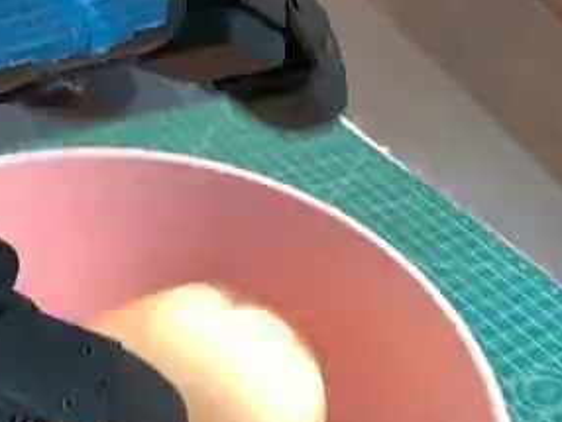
> Can you estimate how far pixel (344, 20) is from pixel (519, 150)?
A. 68 centimetres
B. 33 centimetres
A.
> What distance separates pixel (344, 20) from the camera?
A. 669 centimetres
B. 464 centimetres
C. 322 centimetres
D. 223 centimetres
D.
> What is the distance between pixel (529, 350) and pixel (541, 73), measured point to point?
A. 362 centimetres
B. 102 centimetres
C. 682 centimetres
D. 192 centimetres
D.
> Compute the depth of pixel (380, 122) in camera coordinates.
A. 351 centimetres
B. 94 centimetres
C. 182 centimetres
C.
> what is distance of pixel (519, 150) to the camera
A. 118 centimetres
B. 182 centimetres
B.
> What is the depth value of pixel (126, 226)?
A. 27 centimetres
B. 131 centimetres
C. 45 centimetres
D. 77 centimetres
A.
